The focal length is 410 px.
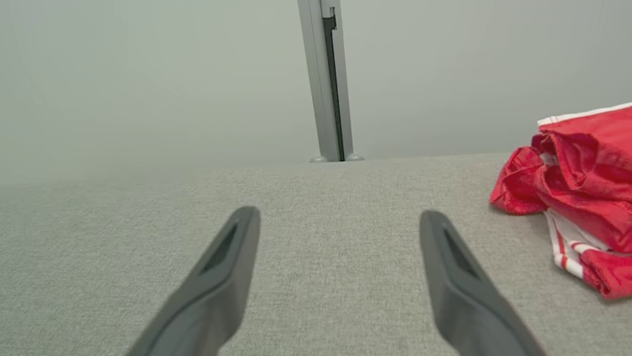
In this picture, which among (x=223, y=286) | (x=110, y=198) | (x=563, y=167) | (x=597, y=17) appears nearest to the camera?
(x=223, y=286)

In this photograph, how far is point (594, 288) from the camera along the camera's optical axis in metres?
0.239

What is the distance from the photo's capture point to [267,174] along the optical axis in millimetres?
468

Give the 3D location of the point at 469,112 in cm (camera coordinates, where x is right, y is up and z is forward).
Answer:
(27.2, 11.6, 71.3)

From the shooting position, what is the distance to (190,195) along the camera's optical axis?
445 millimetres

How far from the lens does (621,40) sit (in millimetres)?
610

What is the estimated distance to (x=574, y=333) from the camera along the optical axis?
0.717 ft

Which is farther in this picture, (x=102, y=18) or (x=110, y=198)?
(x=102, y=18)

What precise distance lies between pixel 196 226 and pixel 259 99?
435mm

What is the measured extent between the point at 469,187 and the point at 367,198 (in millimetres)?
98

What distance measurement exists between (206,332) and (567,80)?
75.0 centimetres

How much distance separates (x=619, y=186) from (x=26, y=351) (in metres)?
0.399

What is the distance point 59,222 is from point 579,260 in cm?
47.2

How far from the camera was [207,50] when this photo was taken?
746 mm

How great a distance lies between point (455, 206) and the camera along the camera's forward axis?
353 millimetres

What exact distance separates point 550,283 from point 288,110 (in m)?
0.587

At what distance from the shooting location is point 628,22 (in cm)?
59.7

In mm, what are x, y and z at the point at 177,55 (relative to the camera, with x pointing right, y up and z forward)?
(-245, 220, 761)

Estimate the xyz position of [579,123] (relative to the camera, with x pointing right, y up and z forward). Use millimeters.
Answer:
(208, 43, 309)

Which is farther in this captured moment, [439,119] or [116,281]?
[439,119]

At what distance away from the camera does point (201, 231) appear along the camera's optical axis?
1.208 ft

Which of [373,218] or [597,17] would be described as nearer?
[373,218]

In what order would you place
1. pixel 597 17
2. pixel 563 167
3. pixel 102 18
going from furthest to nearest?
pixel 102 18 > pixel 597 17 > pixel 563 167
